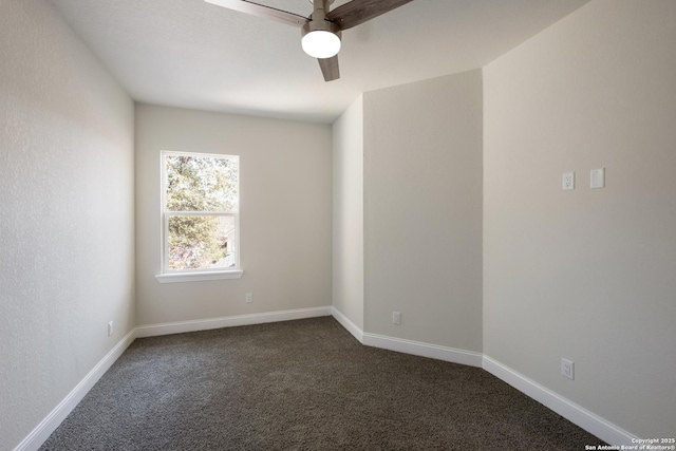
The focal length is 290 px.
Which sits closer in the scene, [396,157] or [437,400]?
[437,400]

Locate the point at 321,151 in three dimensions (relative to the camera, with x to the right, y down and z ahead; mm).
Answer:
(-218, -984, 3871)

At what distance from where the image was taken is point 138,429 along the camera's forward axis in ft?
5.82

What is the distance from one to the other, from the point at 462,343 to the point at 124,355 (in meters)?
3.13

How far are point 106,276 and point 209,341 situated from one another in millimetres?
1168

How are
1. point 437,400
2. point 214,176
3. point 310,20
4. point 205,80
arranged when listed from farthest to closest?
point 214,176
point 205,80
point 437,400
point 310,20

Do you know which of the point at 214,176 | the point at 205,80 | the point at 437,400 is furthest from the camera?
the point at 214,176

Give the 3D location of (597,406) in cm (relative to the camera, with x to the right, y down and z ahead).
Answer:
(151, 105, 169)

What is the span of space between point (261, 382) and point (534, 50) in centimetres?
317

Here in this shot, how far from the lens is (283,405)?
78.5 inches

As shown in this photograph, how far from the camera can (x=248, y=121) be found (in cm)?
356

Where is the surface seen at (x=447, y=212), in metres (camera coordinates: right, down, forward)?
(0.98, -0.11, 2.60)

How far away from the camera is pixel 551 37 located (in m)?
1.92

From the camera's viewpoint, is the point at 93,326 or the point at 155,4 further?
the point at 93,326

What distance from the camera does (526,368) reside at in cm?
211

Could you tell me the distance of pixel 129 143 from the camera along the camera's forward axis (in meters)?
3.00

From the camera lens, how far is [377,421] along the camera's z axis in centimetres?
182

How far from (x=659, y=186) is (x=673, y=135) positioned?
0.24 metres

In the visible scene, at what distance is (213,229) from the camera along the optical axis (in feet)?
11.4

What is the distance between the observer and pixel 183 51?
2.17 meters

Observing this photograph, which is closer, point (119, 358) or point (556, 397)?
point (556, 397)

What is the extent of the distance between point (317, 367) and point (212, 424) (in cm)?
93

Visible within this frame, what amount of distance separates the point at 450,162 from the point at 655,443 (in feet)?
6.85
